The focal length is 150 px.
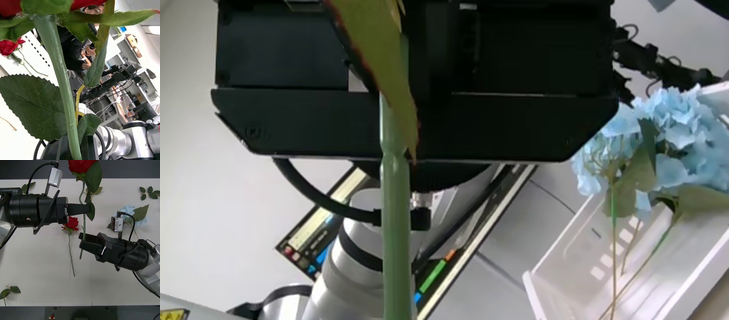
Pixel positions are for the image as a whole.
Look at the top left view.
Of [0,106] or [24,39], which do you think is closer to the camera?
[0,106]

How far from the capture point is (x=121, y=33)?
4676mm

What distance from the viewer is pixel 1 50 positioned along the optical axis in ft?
2.05

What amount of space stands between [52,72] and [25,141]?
427mm

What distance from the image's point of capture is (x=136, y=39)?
472.9 cm

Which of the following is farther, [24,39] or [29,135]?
[24,39]

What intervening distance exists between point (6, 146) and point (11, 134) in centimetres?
4.1

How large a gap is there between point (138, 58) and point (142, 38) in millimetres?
678

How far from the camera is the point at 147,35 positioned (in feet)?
15.38

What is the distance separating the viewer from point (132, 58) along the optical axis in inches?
191.41

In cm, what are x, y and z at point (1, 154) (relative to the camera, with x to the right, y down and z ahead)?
(-21.9, 20.6, 43.0)

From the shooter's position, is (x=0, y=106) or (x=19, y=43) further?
(x=19, y=43)

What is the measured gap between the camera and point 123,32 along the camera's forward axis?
185.68 inches

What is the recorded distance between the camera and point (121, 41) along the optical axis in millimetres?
4815

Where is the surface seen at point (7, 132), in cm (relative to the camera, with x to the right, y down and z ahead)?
(-23.0, 16.3, 47.9)

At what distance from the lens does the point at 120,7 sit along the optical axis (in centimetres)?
465.5

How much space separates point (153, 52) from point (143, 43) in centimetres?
43.2
